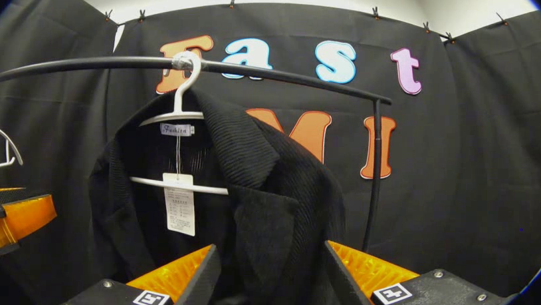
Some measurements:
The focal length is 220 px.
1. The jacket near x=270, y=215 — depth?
7 in.
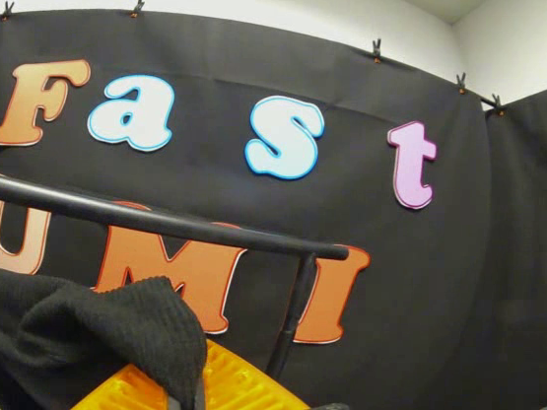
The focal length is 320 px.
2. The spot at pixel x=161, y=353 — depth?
4 in.
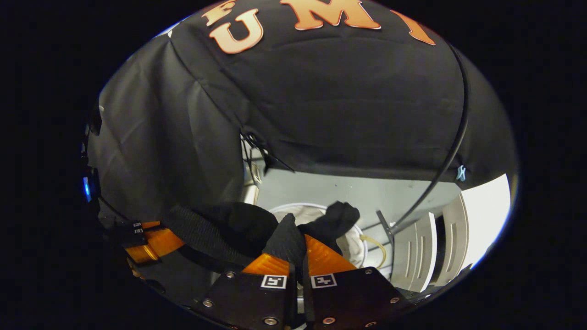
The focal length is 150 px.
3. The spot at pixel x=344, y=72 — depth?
18 in.
